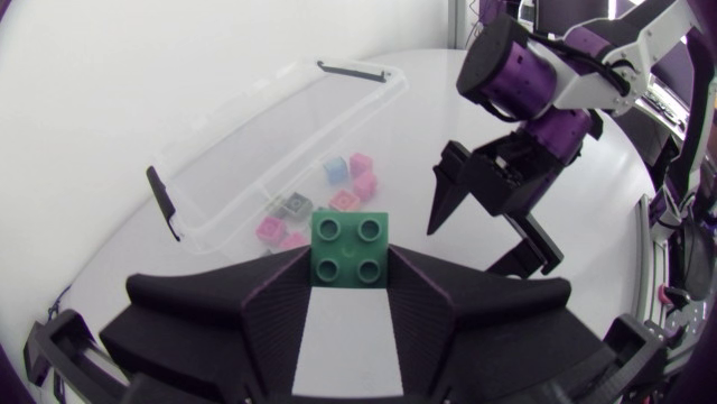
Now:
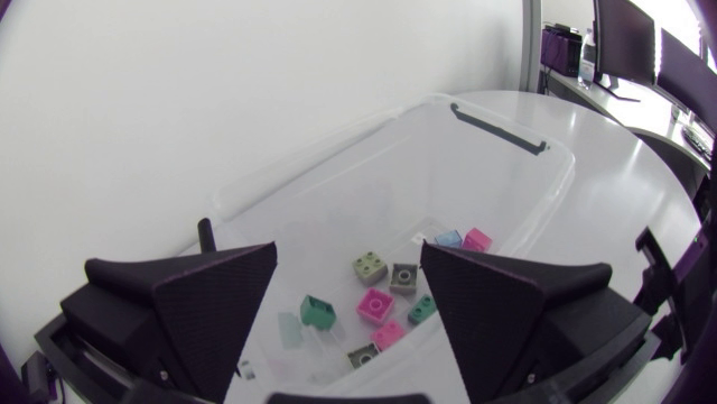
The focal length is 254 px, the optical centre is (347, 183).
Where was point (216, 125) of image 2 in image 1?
[169, 100]
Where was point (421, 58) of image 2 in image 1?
[343, 28]
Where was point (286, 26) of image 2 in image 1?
[217, 19]
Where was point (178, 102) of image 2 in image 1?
[140, 87]
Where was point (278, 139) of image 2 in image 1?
[217, 107]
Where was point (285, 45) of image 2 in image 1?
[217, 33]
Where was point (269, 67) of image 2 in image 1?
[206, 52]
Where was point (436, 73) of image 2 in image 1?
[360, 40]
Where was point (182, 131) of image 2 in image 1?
[144, 108]
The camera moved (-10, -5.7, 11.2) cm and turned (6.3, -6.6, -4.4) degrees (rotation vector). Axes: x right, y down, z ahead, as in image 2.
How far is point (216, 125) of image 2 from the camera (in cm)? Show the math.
Same point in image 1: (169, 100)
Lens distortion: too large to triangulate
Estimated depth: about 36.4 cm
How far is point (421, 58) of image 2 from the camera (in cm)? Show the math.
Same point in image 1: (343, 28)
Lens distortion: too large to triangulate
Estimated depth: about 61.3 cm
